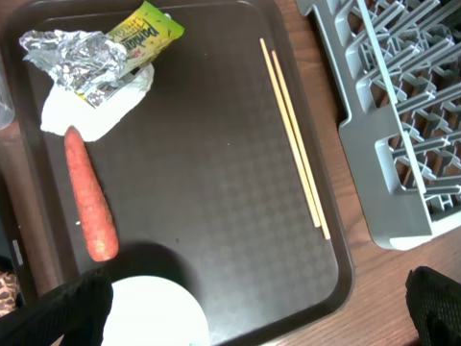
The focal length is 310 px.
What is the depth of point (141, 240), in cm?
32.5
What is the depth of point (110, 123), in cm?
32.7
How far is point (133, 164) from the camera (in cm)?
33.1
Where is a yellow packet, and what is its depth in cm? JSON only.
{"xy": [148, 30], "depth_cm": 33.0}
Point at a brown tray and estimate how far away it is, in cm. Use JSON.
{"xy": [193, 161], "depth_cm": 34.9}
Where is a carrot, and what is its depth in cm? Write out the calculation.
Location: (99, 234)
Edge pixels: (73, 127), (106, 260)
Size in pixels = √((106 − 73)² + (260 − 127)²) = 137 px
Physical size ≈ 13.6 cm
Depth = focal length × physical size ÷ size in pixels = 310 × 13.6 ÷ 137 = 30.8 cm
